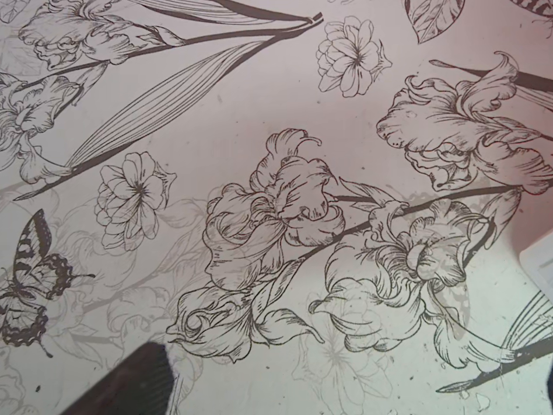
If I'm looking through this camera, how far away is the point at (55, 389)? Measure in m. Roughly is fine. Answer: About 0.27 metres.
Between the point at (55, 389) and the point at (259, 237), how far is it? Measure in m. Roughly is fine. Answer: The distance is about 0.14 metres.
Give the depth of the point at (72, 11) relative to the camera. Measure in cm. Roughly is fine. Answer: 35 centimetres.
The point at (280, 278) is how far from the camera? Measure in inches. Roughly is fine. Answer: Approximately 10 inches.
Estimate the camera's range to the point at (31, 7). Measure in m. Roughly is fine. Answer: About 0.37 metres.
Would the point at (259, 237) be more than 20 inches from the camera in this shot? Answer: No.
